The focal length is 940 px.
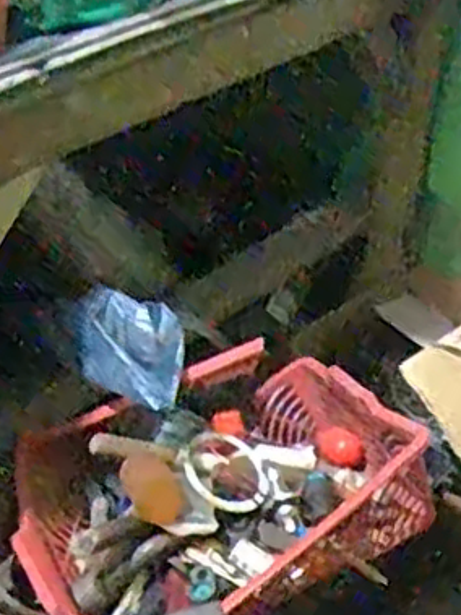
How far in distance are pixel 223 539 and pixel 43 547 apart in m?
0.163

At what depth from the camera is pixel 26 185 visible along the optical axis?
28.02 inches

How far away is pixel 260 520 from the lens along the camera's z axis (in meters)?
0.782

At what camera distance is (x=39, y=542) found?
2.603ft

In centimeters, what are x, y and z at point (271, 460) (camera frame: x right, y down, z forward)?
(3.7, 13.7, 83.9)

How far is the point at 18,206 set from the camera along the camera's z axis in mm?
716

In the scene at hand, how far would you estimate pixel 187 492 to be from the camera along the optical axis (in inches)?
30.09

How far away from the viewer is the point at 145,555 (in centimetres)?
72.8

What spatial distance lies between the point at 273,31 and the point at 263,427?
14.73 inches

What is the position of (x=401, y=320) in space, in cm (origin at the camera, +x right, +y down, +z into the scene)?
(20.0, 1.8, 113.5)

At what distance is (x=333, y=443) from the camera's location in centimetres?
89.6

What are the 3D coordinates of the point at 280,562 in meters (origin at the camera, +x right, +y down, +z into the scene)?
(0.038, 0.195, 0.708)

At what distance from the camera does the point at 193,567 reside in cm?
72.4

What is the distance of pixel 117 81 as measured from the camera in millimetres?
743
